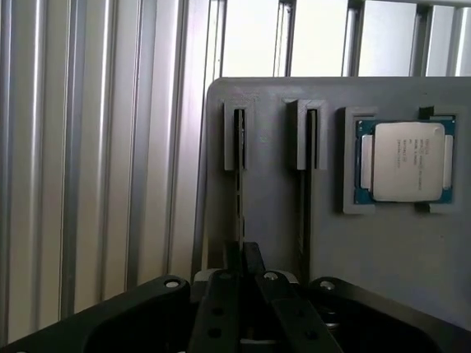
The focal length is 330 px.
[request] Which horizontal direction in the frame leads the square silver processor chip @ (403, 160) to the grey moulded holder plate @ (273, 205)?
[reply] Left
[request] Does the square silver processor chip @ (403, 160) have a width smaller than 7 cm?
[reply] Yep
